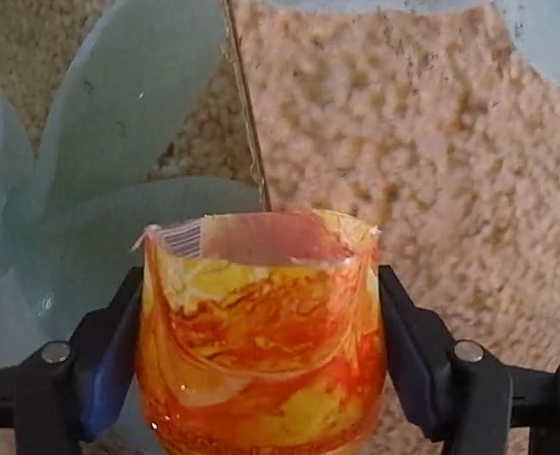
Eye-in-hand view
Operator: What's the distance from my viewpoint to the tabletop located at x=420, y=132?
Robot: 10.9 centimeters
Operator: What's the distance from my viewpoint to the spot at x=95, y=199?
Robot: 13.2 centimeters
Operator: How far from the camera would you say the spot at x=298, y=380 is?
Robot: 7.6 centimeters
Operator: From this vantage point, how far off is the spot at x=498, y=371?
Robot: 7.0 centimeters
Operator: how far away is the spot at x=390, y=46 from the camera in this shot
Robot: 10.1 centimeters
